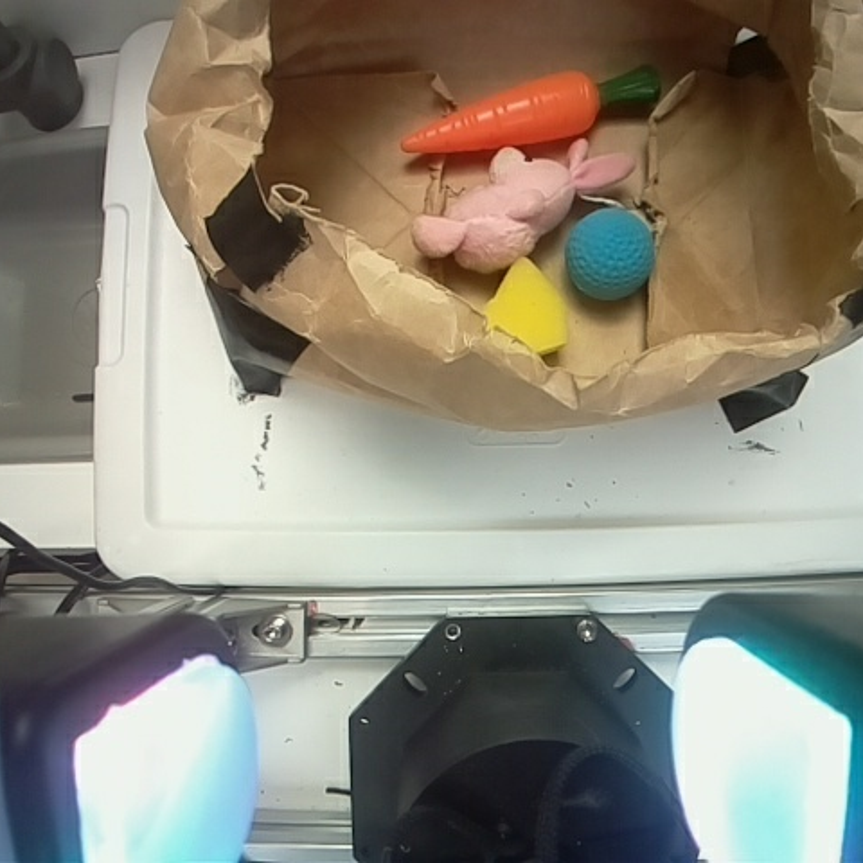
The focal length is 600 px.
Someone wants to drag the brown paper bag at (x=378, y=340) to the yellow foam wedge at (x=525, y=306). Do they drag it right or left in the picture? right
the move from the blue ball at (x=608, y=254) to the orange toy carrot at (x=506, y=114) in camera left/right, up/down, forward/back? Use m. Count left and down and forward as positive. (+0.042, -0.071, +0.016)
which way does the white lid at (x=506, y=495) move in the image to get to the brown paper bag at (x=378, y=340), up or down? up
Does the orange toy carrot at (x=506, y=114) need to move down or up in the image so that it reaches the yellow foam wedge at (x=525, y=306)? down
